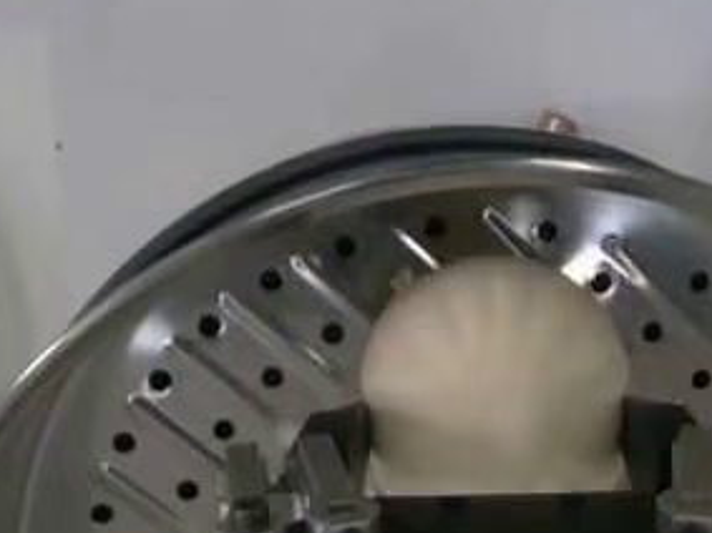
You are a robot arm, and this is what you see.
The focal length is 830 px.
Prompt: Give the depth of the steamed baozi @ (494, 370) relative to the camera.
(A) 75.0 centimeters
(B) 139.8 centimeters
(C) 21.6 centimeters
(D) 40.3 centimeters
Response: (C)

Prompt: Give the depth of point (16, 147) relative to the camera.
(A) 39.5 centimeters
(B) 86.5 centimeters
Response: (A)

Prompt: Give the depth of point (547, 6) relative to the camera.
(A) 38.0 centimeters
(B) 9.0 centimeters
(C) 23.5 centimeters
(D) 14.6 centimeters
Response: (A)

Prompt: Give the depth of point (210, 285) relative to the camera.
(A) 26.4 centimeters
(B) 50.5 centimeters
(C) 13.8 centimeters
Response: (A)

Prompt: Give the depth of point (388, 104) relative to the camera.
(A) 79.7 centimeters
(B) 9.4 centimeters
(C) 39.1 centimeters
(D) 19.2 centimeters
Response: (C)

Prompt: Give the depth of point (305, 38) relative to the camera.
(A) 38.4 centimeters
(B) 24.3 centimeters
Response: (A)

